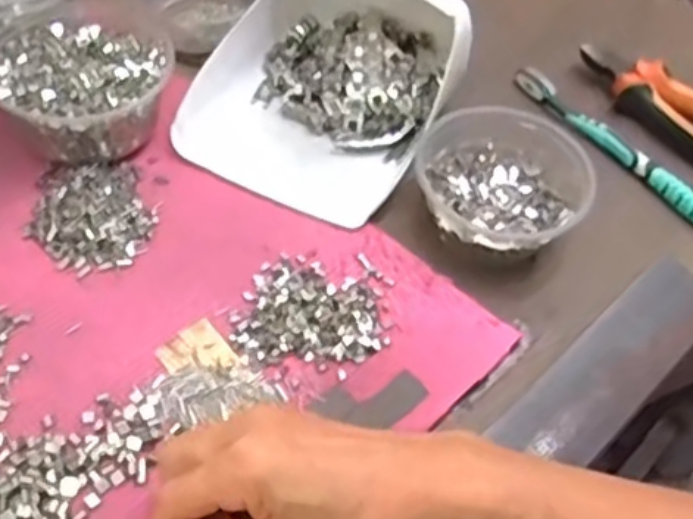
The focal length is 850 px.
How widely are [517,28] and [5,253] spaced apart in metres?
0.48

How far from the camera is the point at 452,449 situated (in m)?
0.36

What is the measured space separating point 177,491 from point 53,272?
7.42 inches

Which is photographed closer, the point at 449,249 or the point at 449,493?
the point at 449,493

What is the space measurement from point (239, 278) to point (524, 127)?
0.20 m

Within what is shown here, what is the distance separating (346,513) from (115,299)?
0.21 meters

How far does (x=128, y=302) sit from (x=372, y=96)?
0.714ft

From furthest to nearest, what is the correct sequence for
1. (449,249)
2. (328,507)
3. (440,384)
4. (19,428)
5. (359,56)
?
(359,56) → (449,249) → (440,384) → (19,428) → (328,507)

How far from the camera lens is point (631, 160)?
1.923 ft

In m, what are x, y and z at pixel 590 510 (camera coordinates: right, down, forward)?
(0.099, 0.102, 0.349)

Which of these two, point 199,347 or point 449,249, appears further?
point 449,249

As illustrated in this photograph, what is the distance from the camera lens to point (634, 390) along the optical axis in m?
0.48

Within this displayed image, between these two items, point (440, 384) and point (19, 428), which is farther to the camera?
point (440, 384)

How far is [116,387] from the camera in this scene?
1.453ft

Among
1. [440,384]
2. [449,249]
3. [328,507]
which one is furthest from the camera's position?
[449,249]

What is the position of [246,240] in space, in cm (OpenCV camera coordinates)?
(-6.1, -1.2, 51.1)

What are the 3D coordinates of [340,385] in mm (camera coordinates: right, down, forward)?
(-3, 68, 456)

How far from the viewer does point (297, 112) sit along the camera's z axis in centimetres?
57.7

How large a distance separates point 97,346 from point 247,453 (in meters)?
0.16

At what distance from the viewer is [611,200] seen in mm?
587

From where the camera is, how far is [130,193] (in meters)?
0.52

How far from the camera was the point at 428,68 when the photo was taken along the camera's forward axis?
1.934 feet

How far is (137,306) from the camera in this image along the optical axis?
477mm
